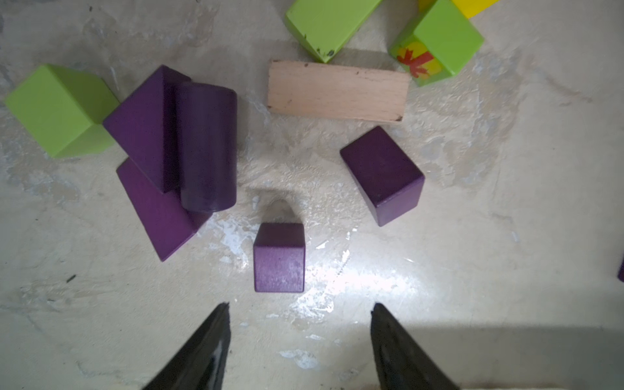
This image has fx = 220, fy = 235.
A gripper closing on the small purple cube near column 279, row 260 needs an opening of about 2.9 centimetres.
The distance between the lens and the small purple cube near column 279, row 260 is 12.2 centimetres.
